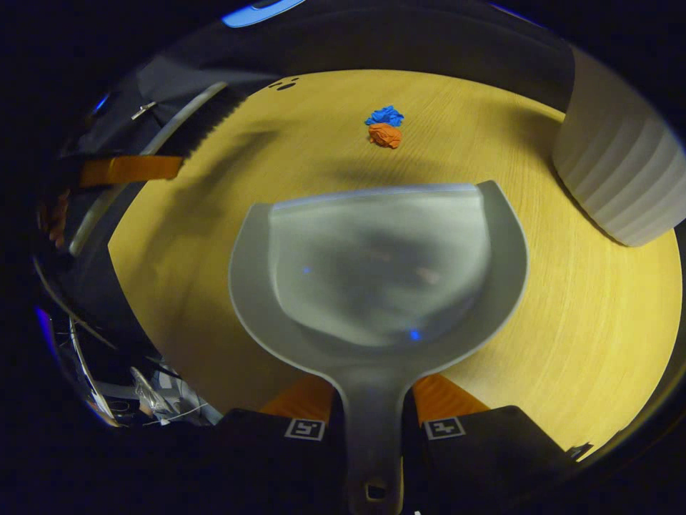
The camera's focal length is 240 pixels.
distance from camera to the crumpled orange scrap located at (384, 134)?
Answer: 20.5 cm
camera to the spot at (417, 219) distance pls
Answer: 17.2 cm
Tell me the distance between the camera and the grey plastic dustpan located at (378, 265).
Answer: 16.9 cm
